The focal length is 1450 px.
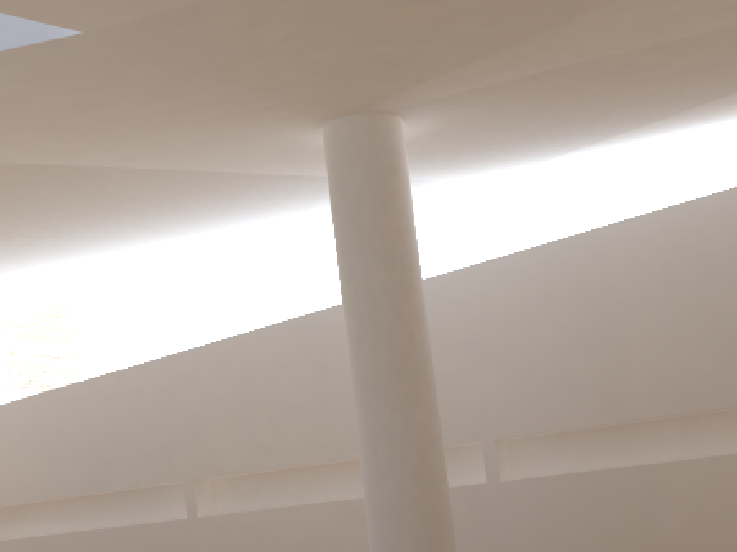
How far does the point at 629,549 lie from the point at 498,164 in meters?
2.38

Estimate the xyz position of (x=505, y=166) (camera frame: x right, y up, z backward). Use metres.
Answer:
(0.82, 0.66, -8.88)

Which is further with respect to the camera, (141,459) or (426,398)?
(141,459)

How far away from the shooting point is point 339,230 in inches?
296

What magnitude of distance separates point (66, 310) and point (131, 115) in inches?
147

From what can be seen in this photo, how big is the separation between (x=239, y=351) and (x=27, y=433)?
1.92 meters

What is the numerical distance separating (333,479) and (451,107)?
10.3 ft

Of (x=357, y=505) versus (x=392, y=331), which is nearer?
(x=392, y=331)

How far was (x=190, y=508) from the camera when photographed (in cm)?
989

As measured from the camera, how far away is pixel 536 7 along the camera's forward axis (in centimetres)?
618

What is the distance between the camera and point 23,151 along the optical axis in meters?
7.85

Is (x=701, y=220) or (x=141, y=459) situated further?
(x=141, y=459)

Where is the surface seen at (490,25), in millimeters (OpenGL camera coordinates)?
(520, 1079, -6353)

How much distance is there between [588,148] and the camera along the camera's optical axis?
28.4ft

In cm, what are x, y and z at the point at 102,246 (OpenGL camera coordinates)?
(-183, 20, -987)

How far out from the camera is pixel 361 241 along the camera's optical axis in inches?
292

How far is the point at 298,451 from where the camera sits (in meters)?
9.58

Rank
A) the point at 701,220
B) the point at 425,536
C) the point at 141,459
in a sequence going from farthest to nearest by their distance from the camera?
the point at 141,459, the point at 701,220, the point at 425,536

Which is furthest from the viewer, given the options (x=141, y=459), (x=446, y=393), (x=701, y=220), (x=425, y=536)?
(x=141, y=459)

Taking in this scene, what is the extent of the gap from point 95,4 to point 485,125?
285 centimetres

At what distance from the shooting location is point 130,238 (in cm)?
973

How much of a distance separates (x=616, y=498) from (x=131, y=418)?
349 cm

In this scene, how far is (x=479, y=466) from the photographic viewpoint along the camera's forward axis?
9256 mm
